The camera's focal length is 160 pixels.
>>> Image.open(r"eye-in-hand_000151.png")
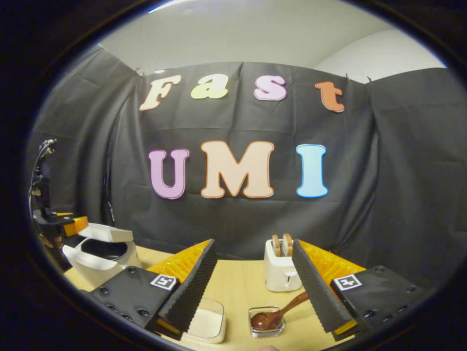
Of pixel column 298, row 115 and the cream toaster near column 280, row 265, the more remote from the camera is pixel column 298, row 115.
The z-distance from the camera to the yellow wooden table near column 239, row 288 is forty-four centimetres.
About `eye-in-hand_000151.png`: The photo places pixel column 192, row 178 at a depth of eighty-three centimetres.
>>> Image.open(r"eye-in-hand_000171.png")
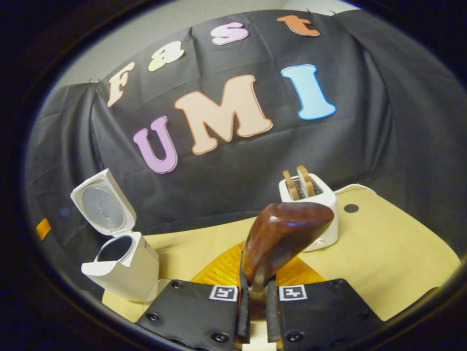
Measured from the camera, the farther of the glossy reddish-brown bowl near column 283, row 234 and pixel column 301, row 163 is pixel column 301, row 163.
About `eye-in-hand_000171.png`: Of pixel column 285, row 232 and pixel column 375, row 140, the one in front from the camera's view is pixel column 285, row 232.
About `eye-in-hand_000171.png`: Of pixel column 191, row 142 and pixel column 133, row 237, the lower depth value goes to pixel column 133, row 237.
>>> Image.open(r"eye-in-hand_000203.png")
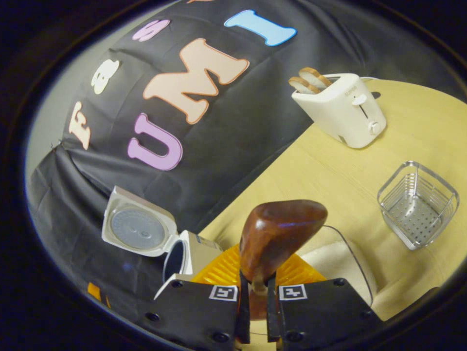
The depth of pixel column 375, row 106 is twenty centimetres.
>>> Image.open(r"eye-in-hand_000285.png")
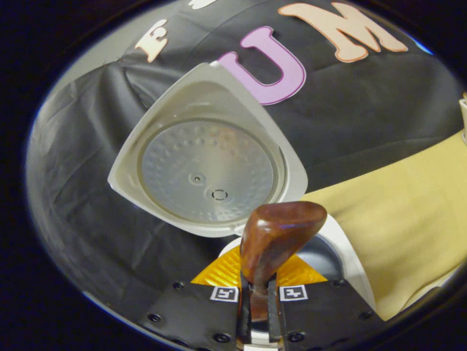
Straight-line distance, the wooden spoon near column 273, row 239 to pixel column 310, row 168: fifty-seven centimetres.
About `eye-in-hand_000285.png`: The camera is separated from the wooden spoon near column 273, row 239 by six centimetres.
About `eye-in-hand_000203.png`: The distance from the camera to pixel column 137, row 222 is thirty-nine centimetres.
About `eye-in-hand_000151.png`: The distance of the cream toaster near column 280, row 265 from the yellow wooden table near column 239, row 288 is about twenty-one centimetres.
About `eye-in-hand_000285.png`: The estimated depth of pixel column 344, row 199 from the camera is thirty-four centimetres.
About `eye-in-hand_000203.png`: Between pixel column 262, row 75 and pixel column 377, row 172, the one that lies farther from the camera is pixel column 262, row 75.
